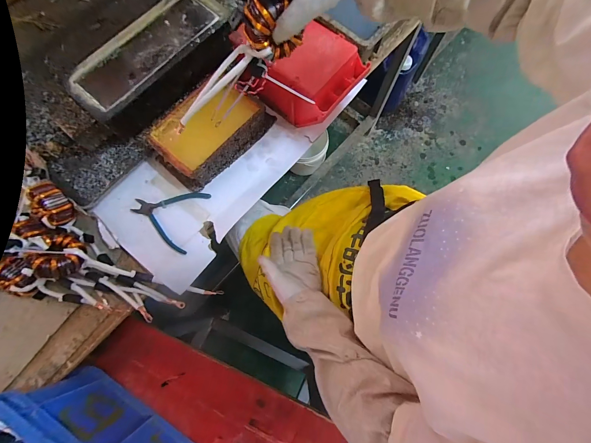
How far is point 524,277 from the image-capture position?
181 mm

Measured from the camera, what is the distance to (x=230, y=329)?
3.317 feet

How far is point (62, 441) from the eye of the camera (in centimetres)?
36.7

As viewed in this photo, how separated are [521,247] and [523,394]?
89 millimetres

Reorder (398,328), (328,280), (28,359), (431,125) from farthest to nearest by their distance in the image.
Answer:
(431,125) → (28,359) → (328,280) → (398,328)

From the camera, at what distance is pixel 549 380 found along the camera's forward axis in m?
0.15

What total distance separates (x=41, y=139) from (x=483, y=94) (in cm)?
190.9

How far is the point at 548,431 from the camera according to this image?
148 millimetres

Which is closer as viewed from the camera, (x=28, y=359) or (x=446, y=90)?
(x=28, y=359)

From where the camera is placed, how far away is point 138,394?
533 mm

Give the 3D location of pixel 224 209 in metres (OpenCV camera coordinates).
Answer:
(-0.141, -0.024, 0.555)

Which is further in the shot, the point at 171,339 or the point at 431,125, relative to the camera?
the point at 431,125

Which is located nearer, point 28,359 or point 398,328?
point 398,328

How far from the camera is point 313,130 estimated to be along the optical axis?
1.946ft

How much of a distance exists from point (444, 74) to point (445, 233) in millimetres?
1751

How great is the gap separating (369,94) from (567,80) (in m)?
1.11

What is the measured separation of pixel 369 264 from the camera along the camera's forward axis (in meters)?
0.40

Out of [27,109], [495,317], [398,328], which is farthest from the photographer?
[27,109]

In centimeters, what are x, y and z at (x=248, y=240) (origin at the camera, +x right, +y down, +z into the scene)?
(-10.3, 4.1, 61.3)

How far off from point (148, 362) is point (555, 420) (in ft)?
2.02

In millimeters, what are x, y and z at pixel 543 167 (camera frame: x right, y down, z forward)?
(184, -40, 206)

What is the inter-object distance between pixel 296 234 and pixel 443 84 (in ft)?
5.17

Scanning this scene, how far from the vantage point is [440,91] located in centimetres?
155.9
